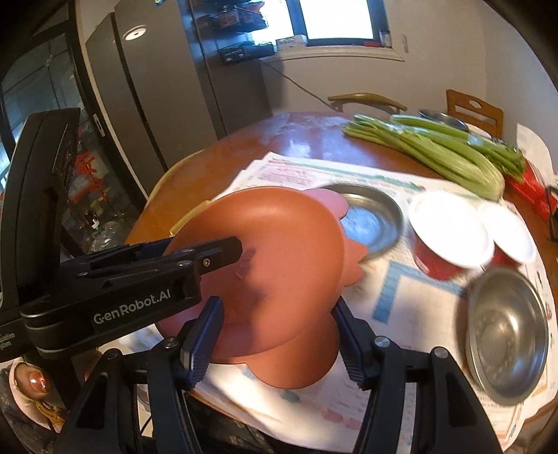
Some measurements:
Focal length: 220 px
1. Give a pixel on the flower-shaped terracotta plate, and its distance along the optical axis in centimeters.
column 300, row 360, 9.3 cm
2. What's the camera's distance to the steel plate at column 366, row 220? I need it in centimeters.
25.9
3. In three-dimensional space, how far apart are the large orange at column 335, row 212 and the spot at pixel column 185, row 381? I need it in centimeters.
not in the image
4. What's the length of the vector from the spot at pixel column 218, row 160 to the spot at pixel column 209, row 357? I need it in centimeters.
48.0
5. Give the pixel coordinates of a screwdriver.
not in the image
